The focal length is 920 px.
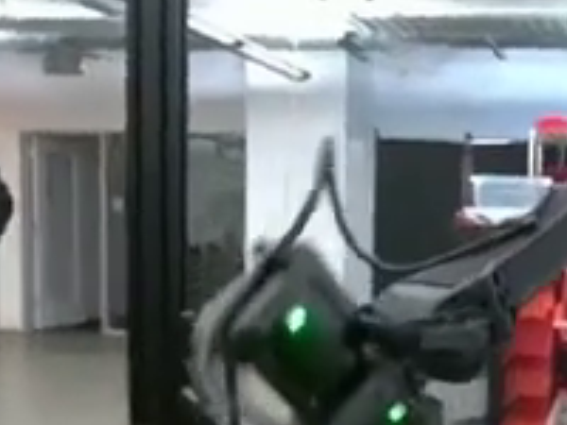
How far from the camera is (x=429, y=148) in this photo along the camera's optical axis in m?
5.160

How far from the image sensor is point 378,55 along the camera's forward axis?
213.62 inches

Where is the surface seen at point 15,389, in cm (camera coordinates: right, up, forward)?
(-146.6, -101.8, 561.4)

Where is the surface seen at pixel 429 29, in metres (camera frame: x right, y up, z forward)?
(0.833, 1.033, 5.271)

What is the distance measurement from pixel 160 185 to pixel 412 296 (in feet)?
0.852

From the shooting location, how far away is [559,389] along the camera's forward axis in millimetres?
2401

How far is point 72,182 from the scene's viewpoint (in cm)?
574.7

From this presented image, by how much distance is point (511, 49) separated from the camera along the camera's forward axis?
5161 mm

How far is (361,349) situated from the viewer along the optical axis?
1.705 ft

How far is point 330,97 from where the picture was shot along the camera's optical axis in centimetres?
545.8

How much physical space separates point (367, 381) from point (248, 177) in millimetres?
5041

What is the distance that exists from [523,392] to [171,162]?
214.2 cm

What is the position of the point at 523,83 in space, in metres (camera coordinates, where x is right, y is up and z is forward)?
(1.342, 0.738, 5.115)

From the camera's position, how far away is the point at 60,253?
18.781ft

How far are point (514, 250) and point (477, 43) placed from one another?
4.814 meters

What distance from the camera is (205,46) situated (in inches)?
220.51
